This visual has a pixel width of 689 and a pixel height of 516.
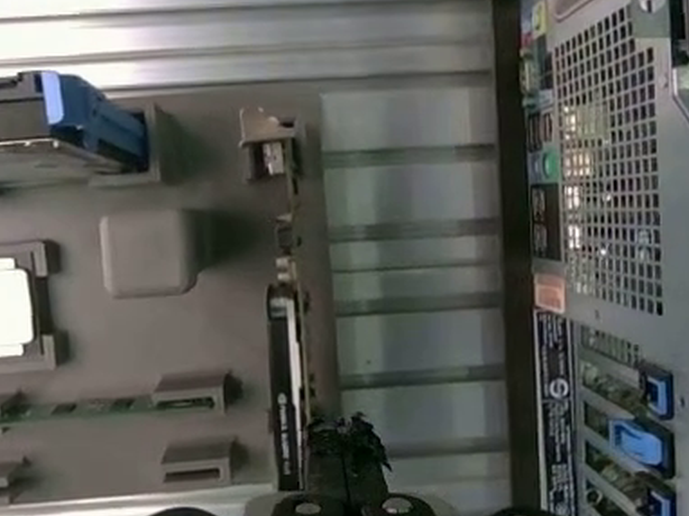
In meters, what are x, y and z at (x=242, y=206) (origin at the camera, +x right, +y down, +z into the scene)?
(-0.054, -0.027, 0.370)

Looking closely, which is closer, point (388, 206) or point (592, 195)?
point (592, 195)

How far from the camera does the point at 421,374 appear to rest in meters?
0.39

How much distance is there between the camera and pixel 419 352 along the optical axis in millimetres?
387

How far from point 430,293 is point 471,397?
6.1 cm

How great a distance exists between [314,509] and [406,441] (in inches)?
11.33

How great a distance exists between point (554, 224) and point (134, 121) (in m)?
0.20

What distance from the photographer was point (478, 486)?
393 mm

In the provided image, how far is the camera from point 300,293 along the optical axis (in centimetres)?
30.1

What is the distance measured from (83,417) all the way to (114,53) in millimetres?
188

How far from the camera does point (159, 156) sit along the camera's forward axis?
328mm

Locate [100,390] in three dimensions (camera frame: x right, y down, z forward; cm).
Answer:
(-12.8, 6.9, 36.8)

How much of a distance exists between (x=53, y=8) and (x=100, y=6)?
2.5cm

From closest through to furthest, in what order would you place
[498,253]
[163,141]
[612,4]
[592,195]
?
[612,4]
[592,195]
[163,141]
[498,253]

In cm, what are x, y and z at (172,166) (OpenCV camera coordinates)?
(-8.6, -4.6, 35.0)

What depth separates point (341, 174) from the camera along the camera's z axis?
1.242ft

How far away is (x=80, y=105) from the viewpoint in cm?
21.6

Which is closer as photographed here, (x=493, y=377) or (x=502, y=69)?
(x=502, y=69)

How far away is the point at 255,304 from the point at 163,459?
9.1 centimetres

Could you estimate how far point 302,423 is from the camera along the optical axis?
304 mm

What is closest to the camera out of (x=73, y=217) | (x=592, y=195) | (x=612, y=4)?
(x=612, y=4)

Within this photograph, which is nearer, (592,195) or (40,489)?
(592,195)

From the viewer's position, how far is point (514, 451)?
38.2 cm
